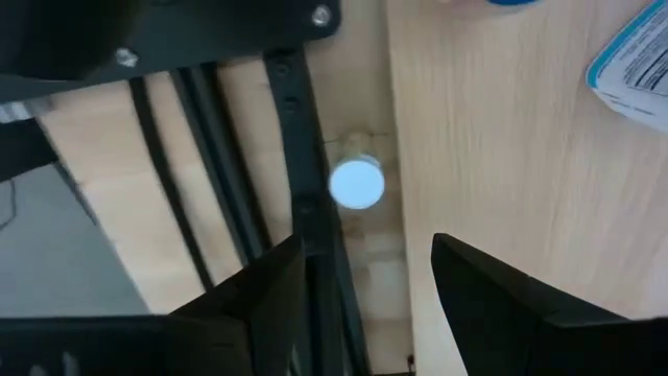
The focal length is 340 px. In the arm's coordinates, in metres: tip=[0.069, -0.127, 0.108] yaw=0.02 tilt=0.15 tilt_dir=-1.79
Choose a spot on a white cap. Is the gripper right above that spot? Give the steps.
White cap: at (356, 177)
Going straight down, the gripper lands at: (363, 173)
Gap right in the picture ≈ -0.003 m
Gap up in the picture ≈ -0.002 m
Picture right, in the arm's axes = (cos(yaw), sin(yaw)) = (cos(0.02), sin(0.02)) = (1.000, 0.020)
Picture up, in the arm's axes = (-sin(yaw), cos(yaw)) = (-0.020, 1.000)
Move = gap right × picture right + gap up × picture up = -0.003 × (1.000, 0.020) + (-0.002) × (-0.020, 1.000) = (-0.003, -0.002) m
Goal = tip + move = (0.069, -0.127) + (-0.003, -0.002) = (0.066, -0.129) m
Distance to move = √((-0.003)² + (-0.002)²) = 0.004 m
Lined up (within 0.02 m)? 0.004 < 0.02, so yes
